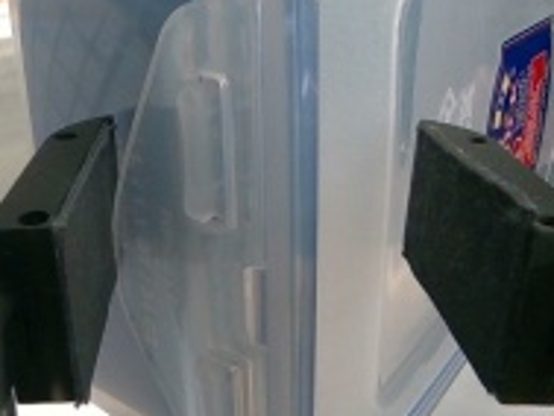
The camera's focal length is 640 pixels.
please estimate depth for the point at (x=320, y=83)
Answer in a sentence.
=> The range from the camera to the point at (x=320, y=83) is 0.101 metres.
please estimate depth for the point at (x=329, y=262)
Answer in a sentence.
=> The range from the camera to the point at (x=329, y=262) is 0.116 metres.
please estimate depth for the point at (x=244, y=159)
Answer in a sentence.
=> The range from the camera to the point at (x=244, y=159) is 0.095 metres.
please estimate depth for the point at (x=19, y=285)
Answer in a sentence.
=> The range from the camera to the point at (x=19, y=285) is 0.075 metres.
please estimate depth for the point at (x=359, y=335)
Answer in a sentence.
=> The range from the camera to the point at (x=359, y=335) is 0.138 metres.
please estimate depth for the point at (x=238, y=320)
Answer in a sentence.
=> The range from the camera to the point at (x=238, y=320) is 0.105 metres.
